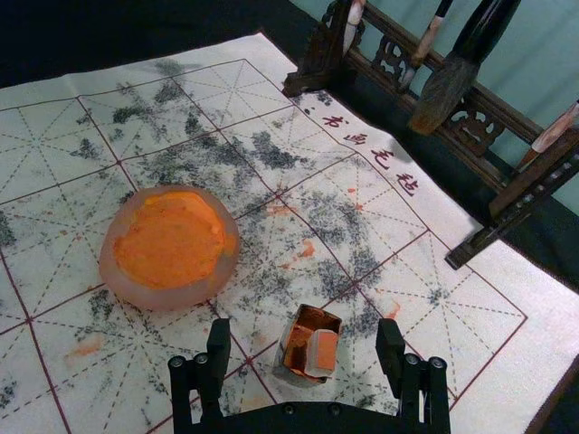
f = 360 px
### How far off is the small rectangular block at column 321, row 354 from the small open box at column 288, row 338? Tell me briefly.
approx 38 mm

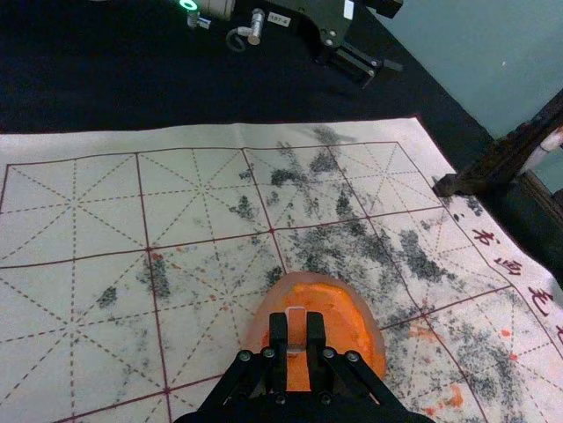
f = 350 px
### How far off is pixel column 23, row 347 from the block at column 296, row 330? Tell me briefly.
approx 169 mm

